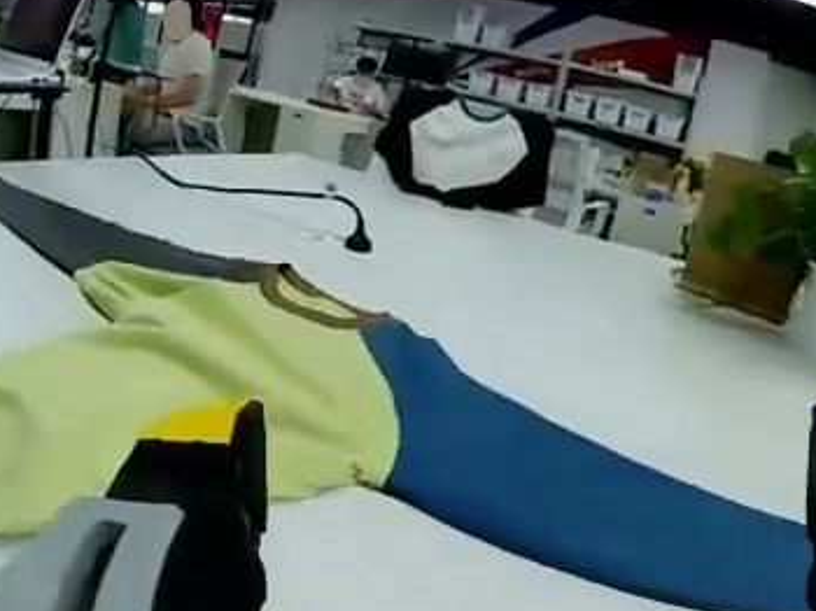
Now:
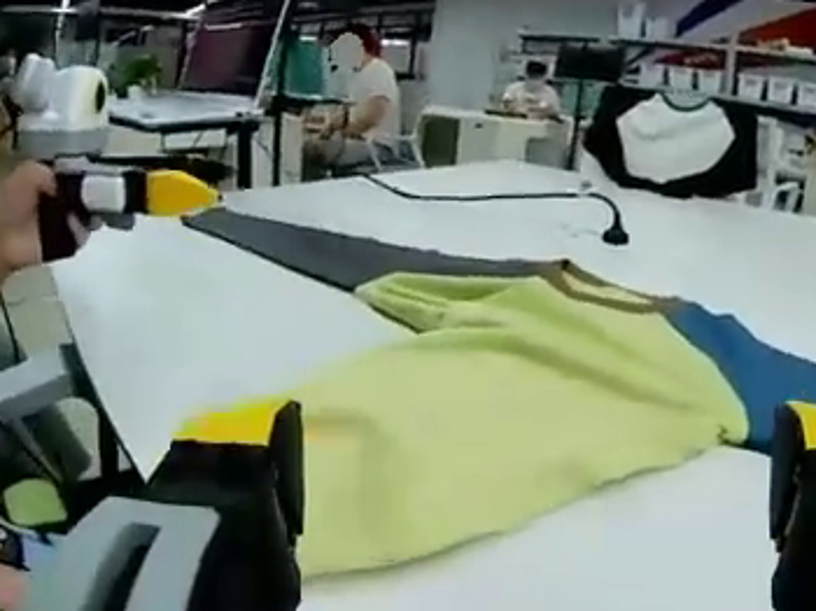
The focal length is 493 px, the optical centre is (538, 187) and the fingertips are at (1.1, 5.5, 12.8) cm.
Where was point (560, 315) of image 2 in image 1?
[229, 322]
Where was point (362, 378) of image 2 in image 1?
[26, 362]
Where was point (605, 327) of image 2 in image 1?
[279, 340]
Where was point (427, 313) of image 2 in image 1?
[118, 305]
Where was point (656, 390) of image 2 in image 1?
[304, 414]
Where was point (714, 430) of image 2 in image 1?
[349, 468]
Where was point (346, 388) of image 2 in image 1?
[10, 369]
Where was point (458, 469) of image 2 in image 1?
[78, 461]
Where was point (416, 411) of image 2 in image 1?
[58, 399]
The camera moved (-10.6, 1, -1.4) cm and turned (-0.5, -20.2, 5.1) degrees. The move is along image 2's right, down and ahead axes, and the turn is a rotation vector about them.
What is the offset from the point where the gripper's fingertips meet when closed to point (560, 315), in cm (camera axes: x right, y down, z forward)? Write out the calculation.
Match in image 1: (229, 322)
Lens distortion: too large to triangulate
Depth ≈ 34.3 cm
Right of the camera ≈ 1.6 cm
Down from the camera ≈ 9.2 cm
Offset = (right, down, depth) - fingertips = (1.6, 9.2, 34.3) - (1.1, 5.5, 12.8) = (0.5, 3.7, 21.5) cm
If I closed now, would that point be between the fingertips? no
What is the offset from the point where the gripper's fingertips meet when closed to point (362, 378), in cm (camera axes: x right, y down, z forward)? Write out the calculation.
Match in image 1: (26, 362)
Lens distortion: too large to triangulate
Depth ≈ 25.4 cm
Right of the camera ≈ -10.0 cm
Down from the camera ≈ 11.0 cm
Offset = (right, down, depth) - fingertips = (-10.0, 11.0, 25.4) - (1.1, 5.5, 12.8) = (-11.1, 5.5, 12.6) cm
If I closed now, would that point be between the fingertips? no
